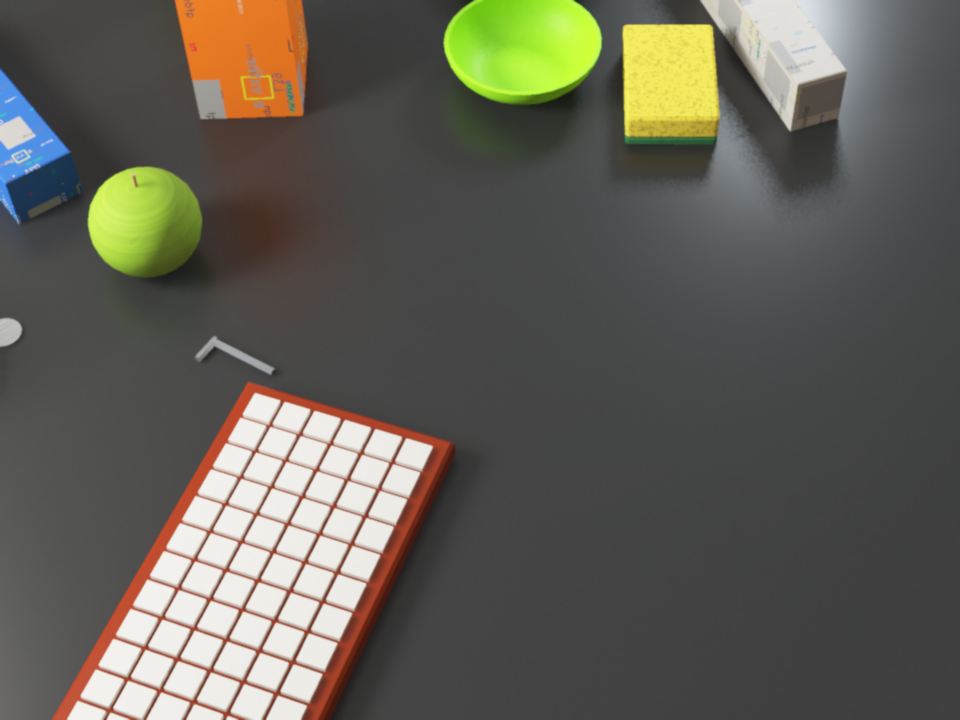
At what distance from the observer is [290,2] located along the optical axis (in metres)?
1.104

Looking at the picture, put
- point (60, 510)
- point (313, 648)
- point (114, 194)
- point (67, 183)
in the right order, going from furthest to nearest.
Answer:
1. point (67, 183)
2. point (114, 194)
3. point (60, 510)
4. point (313, 648)

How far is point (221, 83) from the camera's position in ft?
3.715

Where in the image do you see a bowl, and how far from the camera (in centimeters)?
[522,48], 118.7 centimeters

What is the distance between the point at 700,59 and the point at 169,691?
1.808 feet

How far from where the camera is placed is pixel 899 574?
924 millimetres

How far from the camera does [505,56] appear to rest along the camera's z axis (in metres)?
1.183

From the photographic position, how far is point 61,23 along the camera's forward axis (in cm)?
122.3

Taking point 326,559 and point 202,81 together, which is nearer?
point 326,559

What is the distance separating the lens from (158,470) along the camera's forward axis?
0.980 m

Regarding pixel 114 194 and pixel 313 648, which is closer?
pixel 313 648

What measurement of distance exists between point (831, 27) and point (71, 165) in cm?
52.9

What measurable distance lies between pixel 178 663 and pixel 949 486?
434 mm

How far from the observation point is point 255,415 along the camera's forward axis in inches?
38.64

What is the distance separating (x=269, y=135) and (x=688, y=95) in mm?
280

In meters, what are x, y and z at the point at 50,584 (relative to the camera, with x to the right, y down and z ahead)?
(-0.235, 0.123, 0.935)

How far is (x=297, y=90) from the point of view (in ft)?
3.735

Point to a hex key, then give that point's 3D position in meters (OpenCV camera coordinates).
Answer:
(234, 353), at (-0.147, -0.004, 1.027)

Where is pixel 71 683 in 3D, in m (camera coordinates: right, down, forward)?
(-0.214, 0.170, 0.898)
